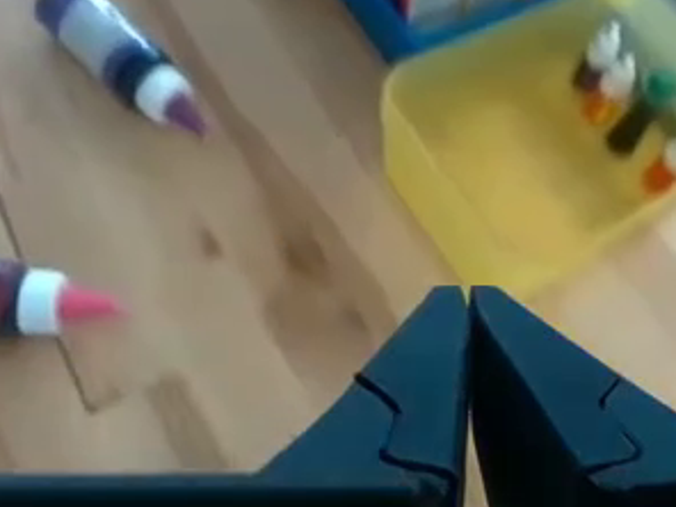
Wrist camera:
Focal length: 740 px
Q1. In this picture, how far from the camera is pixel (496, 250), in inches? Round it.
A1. Close to 13 inches.

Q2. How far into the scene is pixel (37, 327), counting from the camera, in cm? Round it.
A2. Its depth is about 34 centimetres.

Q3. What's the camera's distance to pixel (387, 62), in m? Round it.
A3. Its depth is about 0.44 metres.

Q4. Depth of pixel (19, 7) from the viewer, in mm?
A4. 435 millimetres.

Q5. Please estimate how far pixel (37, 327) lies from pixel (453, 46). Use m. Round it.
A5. Close to 0.24 metres.

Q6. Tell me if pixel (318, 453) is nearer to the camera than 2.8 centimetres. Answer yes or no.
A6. No

